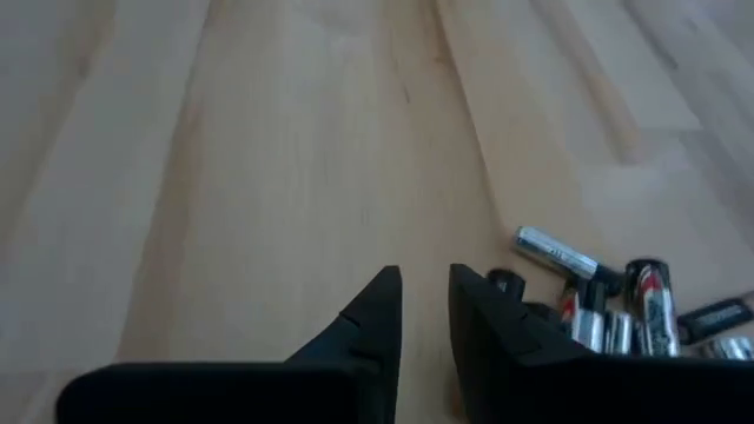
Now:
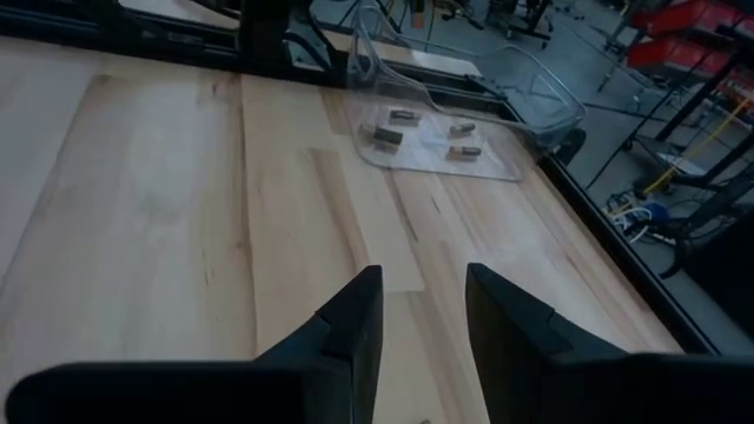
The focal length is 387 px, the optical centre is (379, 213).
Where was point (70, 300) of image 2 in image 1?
[257, 111]
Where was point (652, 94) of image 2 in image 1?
out of view
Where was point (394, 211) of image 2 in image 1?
[633, 31]
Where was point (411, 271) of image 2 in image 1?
[677, 105]
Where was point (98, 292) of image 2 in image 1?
[286, 105]
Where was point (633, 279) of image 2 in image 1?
out of view
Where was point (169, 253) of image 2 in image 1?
[357, 67]
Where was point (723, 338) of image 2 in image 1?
out of view
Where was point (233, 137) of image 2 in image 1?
out of view
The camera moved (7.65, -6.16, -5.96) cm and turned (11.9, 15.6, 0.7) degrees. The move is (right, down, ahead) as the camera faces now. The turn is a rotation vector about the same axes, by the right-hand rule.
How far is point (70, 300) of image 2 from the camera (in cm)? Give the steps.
Same point in image 1: (257, 111)
Lens distortion: small
With the camera's turn undone = (257, 111) rotated by (-11.9, -15.6, -0.7) degrees = (133, 188)
Disparity in y = 188 - 300 = -112 px
Pixels from centre = 188 - 213 = -25 px
Depth = (focal length * move down - pixels from centre * move ahead) / disparity = (387 * (-6.16) - (-25) * (-5.96)) / (-112) = (-2383.92 - 149) / (-112) = -2532.92 / (-112) = 22.6 cm
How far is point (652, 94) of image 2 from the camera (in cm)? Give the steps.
Same point in image 1: out of view, so can't triangulate
Depth ~ 359.3 cm
